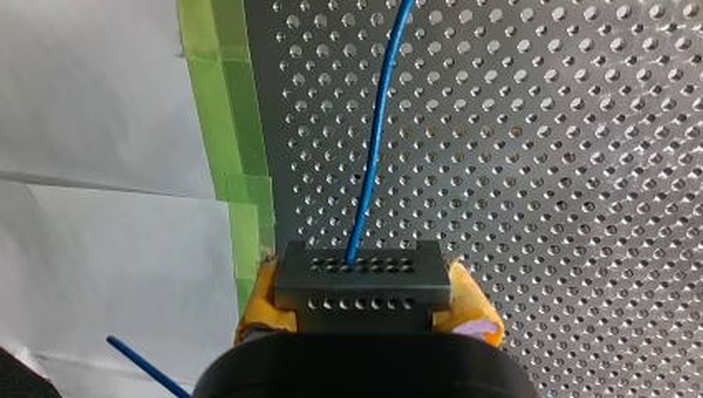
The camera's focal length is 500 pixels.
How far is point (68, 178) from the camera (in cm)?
45.5
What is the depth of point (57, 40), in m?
0.388
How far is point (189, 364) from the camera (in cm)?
54.2
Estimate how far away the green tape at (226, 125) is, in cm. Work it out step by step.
Physical span ≈ 4.9 cm
Edges: (209, 159), (265, 151)
Span in the image = √((265 − 209)² + (159 − 151)²) = 57 px
Depth = focal length × physical span / span in the image = 500 × 4.9 / 57 = 43.0 cm
